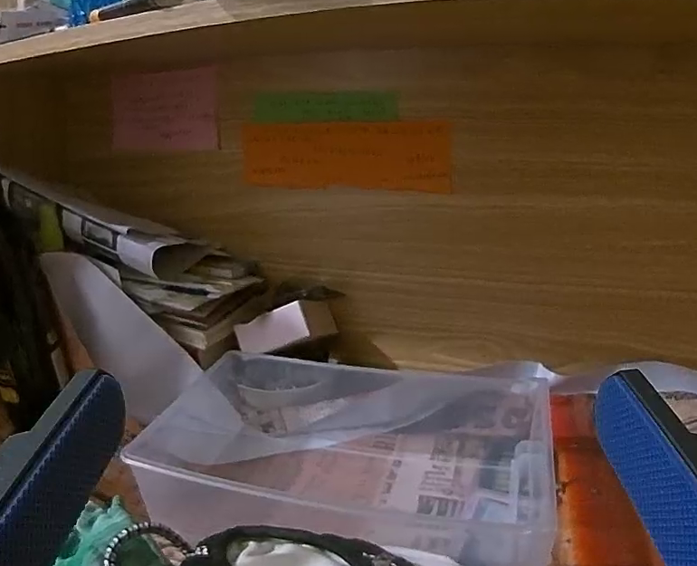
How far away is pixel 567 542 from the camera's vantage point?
32.9cm

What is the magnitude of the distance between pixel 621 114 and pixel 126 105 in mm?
512

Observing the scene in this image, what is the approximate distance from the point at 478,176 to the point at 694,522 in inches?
16.71

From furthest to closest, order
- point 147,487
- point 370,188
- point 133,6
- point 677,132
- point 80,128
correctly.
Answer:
point 80,128, point 370,188, point 677,132, point 147,487, point 133,6

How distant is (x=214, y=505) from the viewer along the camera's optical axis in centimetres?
31.1

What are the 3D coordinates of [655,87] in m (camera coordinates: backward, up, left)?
(-0.389, 0.155, -0.254)

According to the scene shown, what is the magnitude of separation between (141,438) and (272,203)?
284 mm

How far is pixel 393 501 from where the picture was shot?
1.271 ft

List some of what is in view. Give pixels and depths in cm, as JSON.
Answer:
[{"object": "box", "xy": [358, 464], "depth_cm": 43.2}, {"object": "green cloth", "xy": [80, 560], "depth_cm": 24.8}]

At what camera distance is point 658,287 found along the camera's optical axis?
43.9 cm

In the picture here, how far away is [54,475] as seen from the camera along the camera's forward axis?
8.2 cm

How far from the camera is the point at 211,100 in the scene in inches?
21.13

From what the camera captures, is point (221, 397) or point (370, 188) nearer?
point (221, 397)

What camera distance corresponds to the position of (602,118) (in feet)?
1.363

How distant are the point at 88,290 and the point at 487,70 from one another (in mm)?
400

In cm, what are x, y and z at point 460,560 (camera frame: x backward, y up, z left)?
(-27.4, -15.2, -5.9)

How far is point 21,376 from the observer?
16.93 inches
